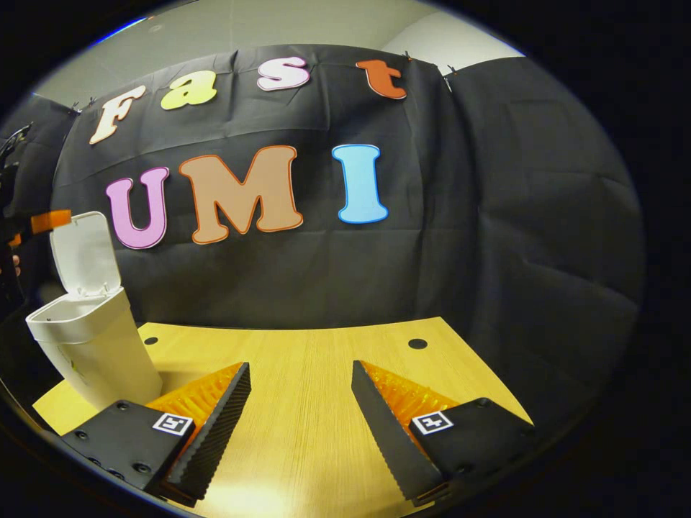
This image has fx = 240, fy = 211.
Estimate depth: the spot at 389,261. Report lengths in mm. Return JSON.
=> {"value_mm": 758}
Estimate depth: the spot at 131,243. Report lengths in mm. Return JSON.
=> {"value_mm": 587}
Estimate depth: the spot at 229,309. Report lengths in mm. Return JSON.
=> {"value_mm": 704}
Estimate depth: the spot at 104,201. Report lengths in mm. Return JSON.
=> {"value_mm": 487}
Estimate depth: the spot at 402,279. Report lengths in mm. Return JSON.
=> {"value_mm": 776}
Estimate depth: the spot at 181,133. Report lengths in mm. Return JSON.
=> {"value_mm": 569}
